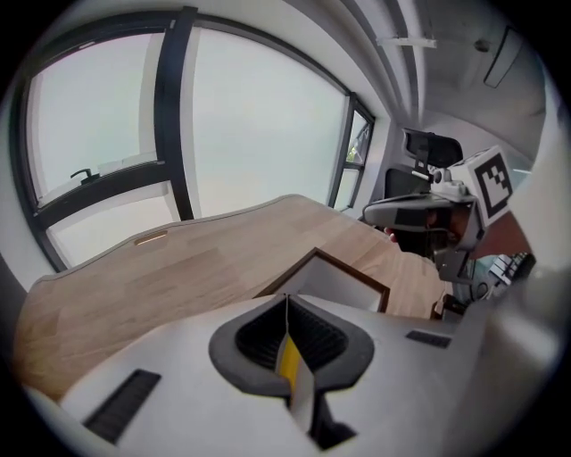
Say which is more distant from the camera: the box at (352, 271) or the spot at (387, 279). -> The spot at (387, 279) sits farther back.
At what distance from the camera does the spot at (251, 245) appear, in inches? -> 14 inches or so.
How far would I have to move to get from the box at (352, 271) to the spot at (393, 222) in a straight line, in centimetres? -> 8 centimetres or so.
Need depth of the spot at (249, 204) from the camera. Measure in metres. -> About 1.03 metres from the camera.
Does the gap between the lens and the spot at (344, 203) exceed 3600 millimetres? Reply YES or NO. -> NO
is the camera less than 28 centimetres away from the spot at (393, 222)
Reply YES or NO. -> YES
